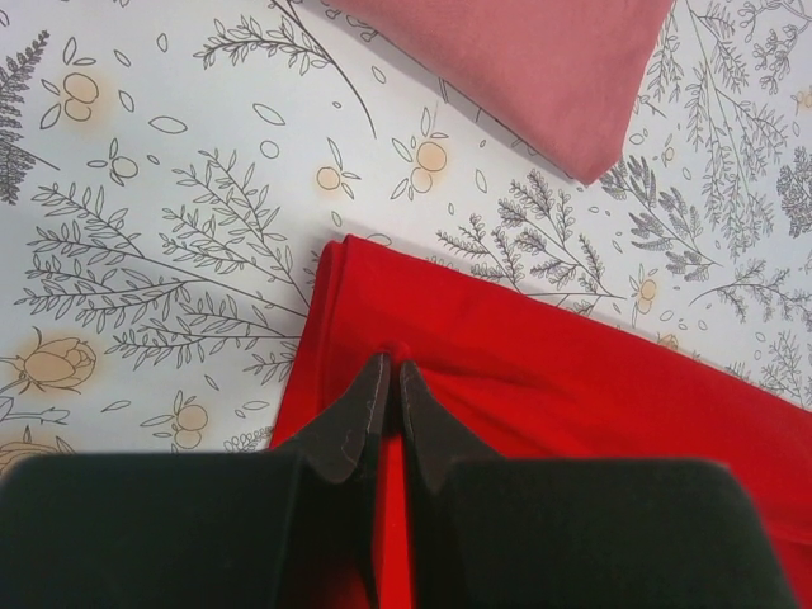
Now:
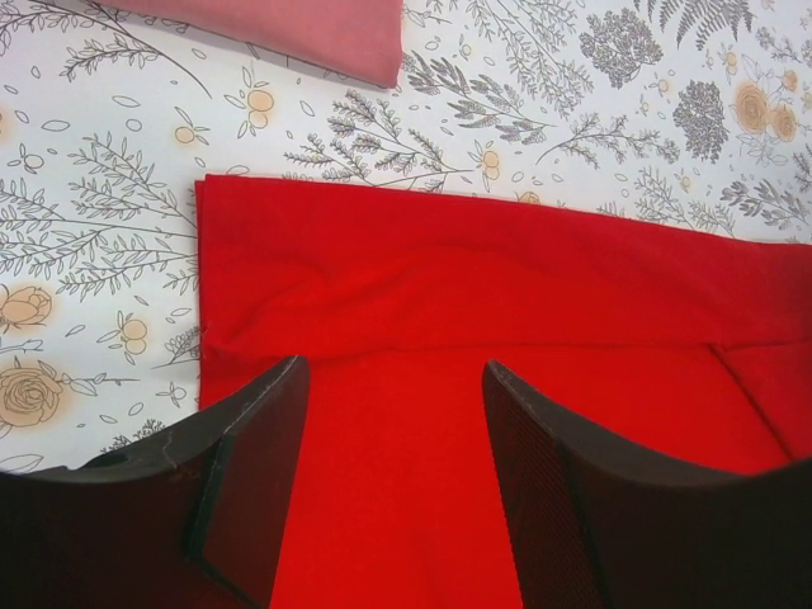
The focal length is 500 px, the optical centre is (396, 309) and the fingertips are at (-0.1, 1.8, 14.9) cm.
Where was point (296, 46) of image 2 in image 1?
[510, 111]
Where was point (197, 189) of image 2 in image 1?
[326, 252]
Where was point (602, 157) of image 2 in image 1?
[751, 311]
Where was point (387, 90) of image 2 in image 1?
[573, 181]
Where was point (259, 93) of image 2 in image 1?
[433, 146]
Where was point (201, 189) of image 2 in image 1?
[338, 252]
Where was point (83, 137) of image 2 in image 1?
[199, 150]
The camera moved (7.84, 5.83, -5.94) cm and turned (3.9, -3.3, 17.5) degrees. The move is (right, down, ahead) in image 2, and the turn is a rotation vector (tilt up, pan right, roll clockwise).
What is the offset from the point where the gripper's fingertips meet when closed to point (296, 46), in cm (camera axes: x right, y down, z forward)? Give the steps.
Match in image 1: (510, 111)
Lens distortion: small
With the camera's turn undone = (510, 111) rotated by (-3.9, 3.3, -17.5) degrees = (478, 118)
Disparity in x = 478 - 296 = 182 px
Pixels from centre = 478 - 396 = 82 px
Depth = (focal length * move right - pixels from centre * move ahead) / disparity = (500 * 7.84 - 82 * (-5.94)) / 182 = (3920 - (-487.08)) / 182 = 4407.08 / 182 = 24.2 cm
Right of the camera: about -4.9 cm
Down from the camera: about -12.9 cm
Offset = (right, down, depth) - fingertips = (-4.9, -12.9, 24.2) - (-0.1, 1.8, 14.9) = (-4.8, -14.7, 9.3) cm
Between the fingers? no
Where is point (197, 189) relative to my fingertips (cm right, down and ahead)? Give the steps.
Match in image 1: (326, 252)
Lens distortion: small
With the camera's turn undone = (326, 252) rotated by (-3.9, 3.3, -17.5) degrees = (346, 305)
Disparity in x = 346 - 197 = 149 px
Pixels from centre = 346 - 396 = -50 px
Depth = (focal length * move right - pixels from centre * move ahead) / disparity = (500 * 7.84 - (-50) * (-5.94)) / 149 = (3920 - 297) / 149 = 3623 / 149 = 24.3 cm
Right of the camera = (x - centre x) * depth / focal length = (197 - 396) * 24.3 / 500 = -9.7 cm
Down from the camera = (y - centre y) * depth / focal length = (189 - 309) * 24.3 / 500 = -5.8 cm
Offset = (right, down, depth) - fingertips = (-9.7, -5.8, 24.3) - (-0.1, 1.8, 14.9) = (-9.6, -7.6, 9.4) cm
Between the fingers? no
